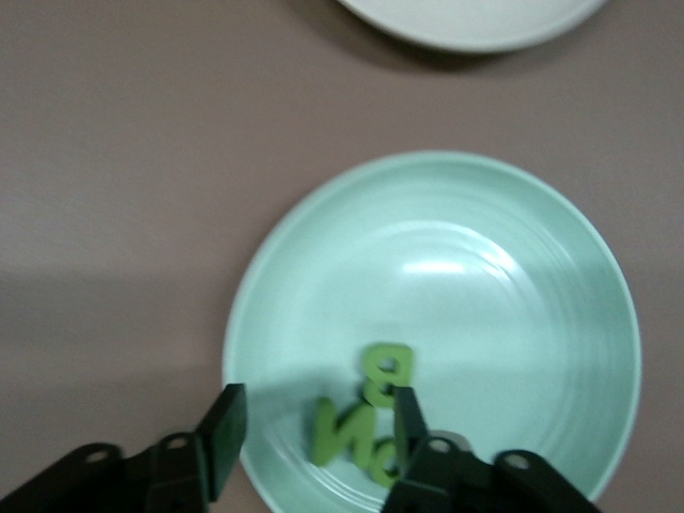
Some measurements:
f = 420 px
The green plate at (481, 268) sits 0.207 m from the camera.
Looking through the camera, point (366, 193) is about 0.195 m away.
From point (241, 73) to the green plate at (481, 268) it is 0.152 m.
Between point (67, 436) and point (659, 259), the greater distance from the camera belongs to point (659, 259).
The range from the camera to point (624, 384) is 0.195 m.
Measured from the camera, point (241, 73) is 0.198 m away.
